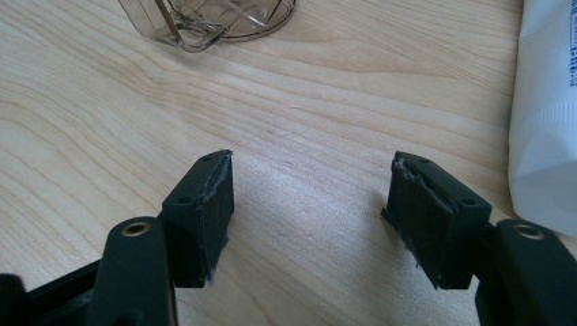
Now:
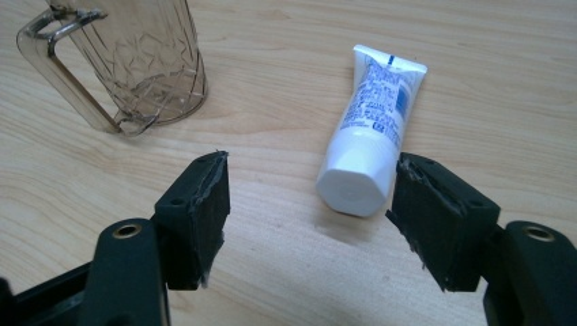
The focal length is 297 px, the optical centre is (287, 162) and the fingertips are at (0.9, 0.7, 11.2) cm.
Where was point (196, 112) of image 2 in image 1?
[281, 29]
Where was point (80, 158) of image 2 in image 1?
[114, 75]
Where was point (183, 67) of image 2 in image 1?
out of view
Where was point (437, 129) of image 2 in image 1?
out of view
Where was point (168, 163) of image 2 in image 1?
[242, 101]
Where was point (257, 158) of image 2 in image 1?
[379, 112]
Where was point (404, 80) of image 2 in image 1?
out of view
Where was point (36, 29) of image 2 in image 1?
out of view
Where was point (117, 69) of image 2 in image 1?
out of view
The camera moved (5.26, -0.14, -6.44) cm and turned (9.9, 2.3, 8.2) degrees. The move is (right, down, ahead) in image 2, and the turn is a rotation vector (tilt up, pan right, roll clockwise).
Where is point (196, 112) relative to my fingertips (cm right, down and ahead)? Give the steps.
Same point in image 1: (281, 29)
Lens distortion: small
With the camera's turn undone = (281, 29) rotated by (-9.9, -2.3, -8.2) degrees = (255, 89)
Disparity in x = 255 - 196 = 59 px
Pixels from centre = 255 - 287 = -32 px
Depth = (focal length · move right - pixels from centre · move ahead) / disparity = (297 · 5.26 - (-32) · (-6.44)) / 59 = (1562.22 - 206.08) / 59 = 1356.14 / 59 = 23.0 cm
Right of the camera = (x - centre x) · depth / focal length = (196 - 287) · 23.0 / 297 = -7.0 cm
Down from the camera = (y - centre y) · depth / focal length = (112 - 162) · 23.0 / 297 = -3.9 cm
Offset = (right, down, depth) - fingertips = (-7.0, -3.9, 23.0) - (0.9, 0.7, 11.2) = (-7.9, -4.6, 11.8) cm
Between the fingers? no
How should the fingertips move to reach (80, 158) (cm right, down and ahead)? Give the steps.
Same point in image 1: (114, 75)
Lens distortion: small
With the camera's turn undone = (114, 75) rotated by (-9.9, -2.3, -8.2) degrees = (96, 153)
Disparity in x = 96 - 80 = 16 px
Pixels from centre = 96 - 287 = -191 px
Depth = (focal length · move right - pixels from centre · move ahead) / disparity = (297 · 5.26 - (-191) · (-6.44)) / 16 = (1562.22 - 1230.04) / 16 = 332.18 / 16 = 20.8 cm
Right of the camera = (x - centre x) · depth / focal length = (80 - 287) · 20.8 / 297 = -14.5 cm
Down from the camera = (y - centre y) · depth / focal length = (158 - 162) · 20.8 / 297 = -0.3 cm
Offset = (right, down, depth) - fingertips = (-14.5, -0.3, 20.8) - (0.9, 0.7, 11.2) = (-15.4, -1.0, 9.6) cm
Between the fingers? no
